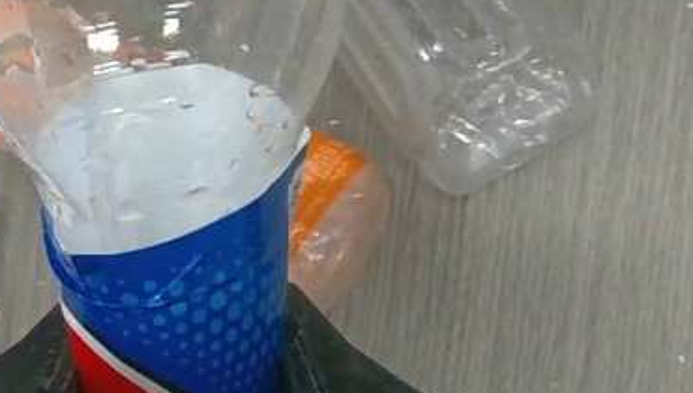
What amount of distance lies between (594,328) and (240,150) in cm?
22.7

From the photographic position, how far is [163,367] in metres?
0.090

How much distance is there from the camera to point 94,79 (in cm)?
8.1

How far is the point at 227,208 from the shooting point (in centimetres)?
8.6

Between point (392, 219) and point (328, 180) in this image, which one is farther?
point (392, 219)

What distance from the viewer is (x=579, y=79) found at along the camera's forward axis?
0.252 metres

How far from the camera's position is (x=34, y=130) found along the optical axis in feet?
0.275

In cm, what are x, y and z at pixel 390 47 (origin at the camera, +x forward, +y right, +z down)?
(26.0, 1.3, -4.7)

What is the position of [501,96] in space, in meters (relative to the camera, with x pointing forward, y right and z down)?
(0.248, 0.044, -0.029)

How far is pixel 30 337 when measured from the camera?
10.4cm

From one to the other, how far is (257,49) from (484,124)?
0.568 ft

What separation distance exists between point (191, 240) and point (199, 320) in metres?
0.010

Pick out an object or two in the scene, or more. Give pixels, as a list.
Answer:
- clear Pepsi bottle (182, 360)

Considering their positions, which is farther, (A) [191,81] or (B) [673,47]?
(B) [673,47]

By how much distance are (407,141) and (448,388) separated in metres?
0.091

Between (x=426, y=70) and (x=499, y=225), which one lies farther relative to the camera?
(x=499, y=225)

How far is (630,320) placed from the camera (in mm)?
285

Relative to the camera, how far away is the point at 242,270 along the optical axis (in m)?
0.091
